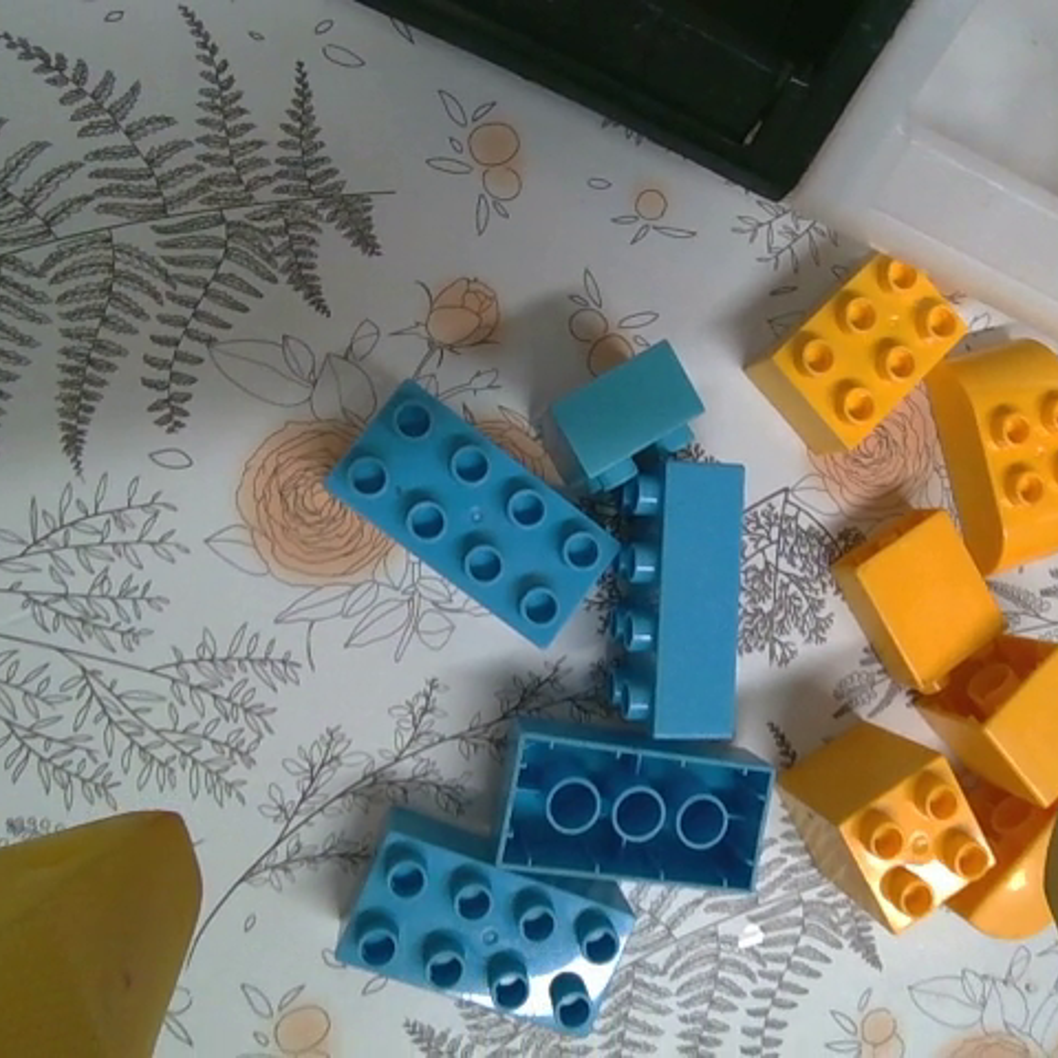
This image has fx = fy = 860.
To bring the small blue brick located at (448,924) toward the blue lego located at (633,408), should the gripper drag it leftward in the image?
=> no
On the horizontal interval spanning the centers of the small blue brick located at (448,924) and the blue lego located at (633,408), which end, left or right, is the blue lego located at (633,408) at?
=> right
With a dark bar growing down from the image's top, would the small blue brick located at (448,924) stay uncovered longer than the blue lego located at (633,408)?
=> yes
